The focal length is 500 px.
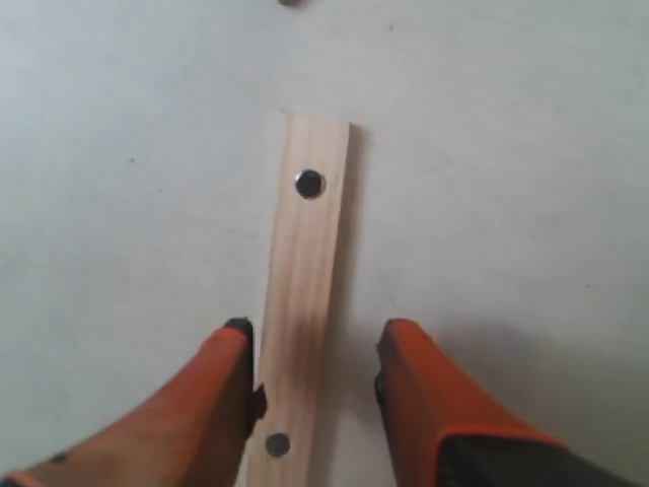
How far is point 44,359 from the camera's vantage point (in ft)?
0.479

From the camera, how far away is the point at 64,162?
0.451 ft

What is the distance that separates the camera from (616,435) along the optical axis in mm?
146

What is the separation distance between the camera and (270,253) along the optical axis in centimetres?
14.0

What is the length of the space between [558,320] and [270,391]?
0.271 feet

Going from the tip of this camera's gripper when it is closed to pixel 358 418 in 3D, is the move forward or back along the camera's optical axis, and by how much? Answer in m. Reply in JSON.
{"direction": "forward", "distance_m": 0.027}

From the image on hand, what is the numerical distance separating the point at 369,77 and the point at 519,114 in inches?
1.62

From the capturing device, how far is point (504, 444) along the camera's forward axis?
69 millimetres

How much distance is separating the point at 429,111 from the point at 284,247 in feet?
0.175

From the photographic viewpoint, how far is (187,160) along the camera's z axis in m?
0.137

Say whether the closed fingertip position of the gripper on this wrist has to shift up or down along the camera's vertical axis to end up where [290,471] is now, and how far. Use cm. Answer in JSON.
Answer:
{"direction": "down", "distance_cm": 3.5}

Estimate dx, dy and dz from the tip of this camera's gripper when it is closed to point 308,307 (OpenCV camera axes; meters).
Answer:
(-0.003, -0.009, 0.011)

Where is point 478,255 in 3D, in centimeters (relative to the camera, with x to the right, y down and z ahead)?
(4.3, 0.9, 14.0)

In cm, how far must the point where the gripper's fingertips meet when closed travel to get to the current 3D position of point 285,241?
3.0

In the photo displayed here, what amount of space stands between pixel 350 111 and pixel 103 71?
66 mm

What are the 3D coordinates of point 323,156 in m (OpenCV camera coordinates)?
(0.000, -0.017, 0.128)

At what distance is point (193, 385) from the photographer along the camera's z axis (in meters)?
0.085

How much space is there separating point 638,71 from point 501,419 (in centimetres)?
10.5

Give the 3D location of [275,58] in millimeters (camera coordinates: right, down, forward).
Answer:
(-13, -43, 133)

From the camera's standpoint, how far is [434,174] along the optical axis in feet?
0.449

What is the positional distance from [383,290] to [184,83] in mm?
79

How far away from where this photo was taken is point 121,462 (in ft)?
0.204
